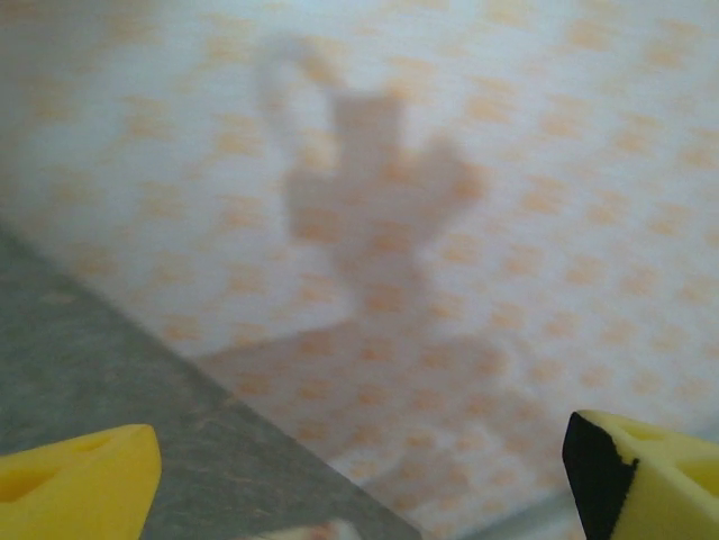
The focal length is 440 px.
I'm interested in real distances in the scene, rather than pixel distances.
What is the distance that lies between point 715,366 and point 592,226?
38.4cm

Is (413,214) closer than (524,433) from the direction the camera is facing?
Yes

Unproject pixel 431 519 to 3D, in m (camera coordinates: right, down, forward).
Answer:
(0.163, 0.518, 0.918)

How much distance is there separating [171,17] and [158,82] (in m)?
0.06

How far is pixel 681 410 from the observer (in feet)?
2.57

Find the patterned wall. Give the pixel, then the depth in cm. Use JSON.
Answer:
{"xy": [472, 169], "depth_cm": 52.7}

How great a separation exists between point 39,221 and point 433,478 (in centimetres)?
76.9

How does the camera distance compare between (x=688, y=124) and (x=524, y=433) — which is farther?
(x=524, y=433)

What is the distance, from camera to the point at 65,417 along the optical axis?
17.76 inches

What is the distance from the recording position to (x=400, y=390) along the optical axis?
0.72 metres

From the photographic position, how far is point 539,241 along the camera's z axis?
0.58m

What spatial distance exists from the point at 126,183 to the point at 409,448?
0.62 meters

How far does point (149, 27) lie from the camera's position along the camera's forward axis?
43.2cm

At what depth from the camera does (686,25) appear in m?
0.46

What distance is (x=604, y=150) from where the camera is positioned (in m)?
0.52

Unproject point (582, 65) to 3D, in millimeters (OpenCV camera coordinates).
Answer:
(247, -222, 473)

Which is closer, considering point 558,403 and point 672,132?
point 672,132

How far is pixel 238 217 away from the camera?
0.54 meters
